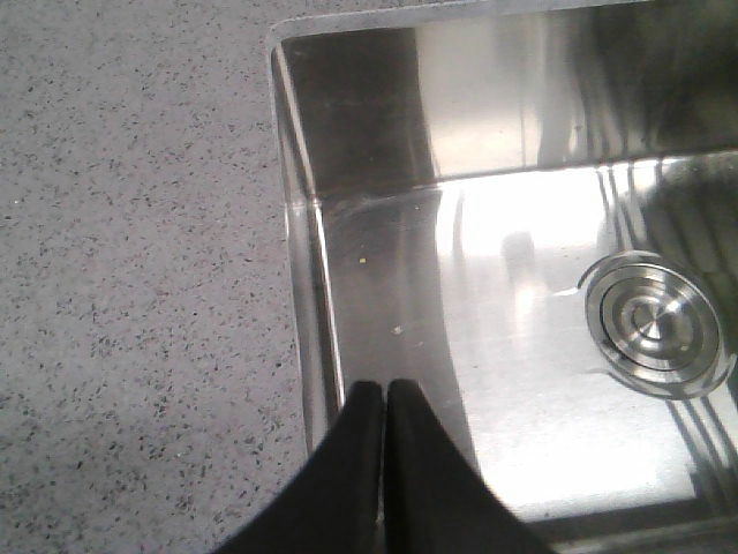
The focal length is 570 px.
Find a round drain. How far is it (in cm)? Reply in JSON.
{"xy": [654, 323], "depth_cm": 47.9}
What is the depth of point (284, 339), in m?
0.272
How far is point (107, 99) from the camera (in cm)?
33.5
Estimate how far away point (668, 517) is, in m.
0.418
